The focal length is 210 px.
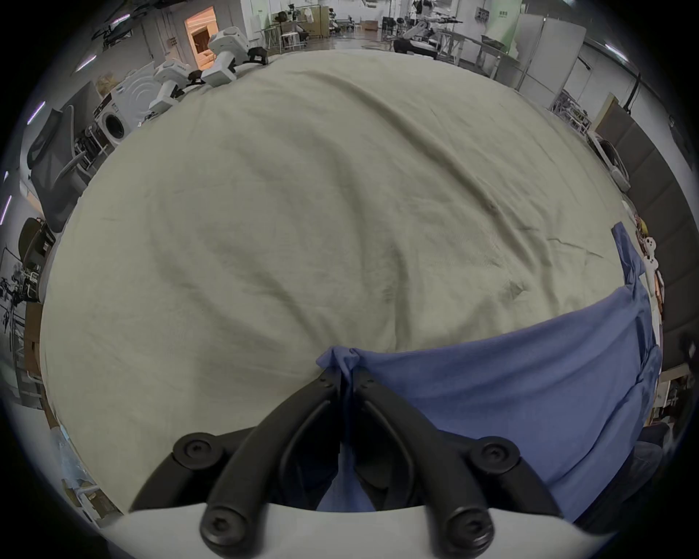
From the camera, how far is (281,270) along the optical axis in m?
0.106

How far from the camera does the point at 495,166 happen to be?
14.5 cm

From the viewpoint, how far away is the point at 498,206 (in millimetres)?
126

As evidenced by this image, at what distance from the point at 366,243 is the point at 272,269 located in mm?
54

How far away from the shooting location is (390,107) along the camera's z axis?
0.175 meters

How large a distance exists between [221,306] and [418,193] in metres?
0.139

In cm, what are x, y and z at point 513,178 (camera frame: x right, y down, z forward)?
(15.6, -9.8, 14.1)

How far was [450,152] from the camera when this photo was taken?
14.6 cm

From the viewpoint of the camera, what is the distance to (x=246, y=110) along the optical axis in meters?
0.188

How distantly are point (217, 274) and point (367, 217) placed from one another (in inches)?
3.75

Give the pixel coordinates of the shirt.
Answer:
[341,359]

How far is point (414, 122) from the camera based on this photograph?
16.3cm

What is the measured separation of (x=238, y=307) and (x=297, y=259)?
0.042 meters

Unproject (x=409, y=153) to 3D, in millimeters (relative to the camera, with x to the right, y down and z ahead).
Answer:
(48, -102, 142)

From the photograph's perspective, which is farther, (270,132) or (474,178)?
(270,132)

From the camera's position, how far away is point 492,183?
0.134 meters

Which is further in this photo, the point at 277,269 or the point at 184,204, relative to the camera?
the point at 184,204

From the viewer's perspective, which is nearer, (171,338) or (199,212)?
(171,338)
